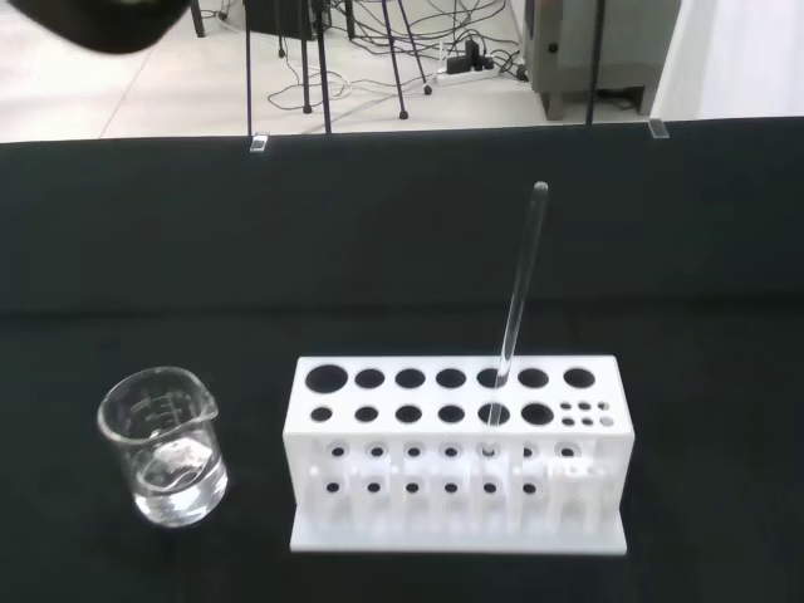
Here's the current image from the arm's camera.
Locate the rod and estimate the distance from the camera (inches).
(518, 288), 18.6 inches
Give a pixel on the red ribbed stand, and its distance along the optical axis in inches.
There isn't a red ribbed stand in this view.
Where in the image can you see the rack?
(459, 459)
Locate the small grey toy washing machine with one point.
I can't answer that: there isn't a small grey toy washing machine in the photo.
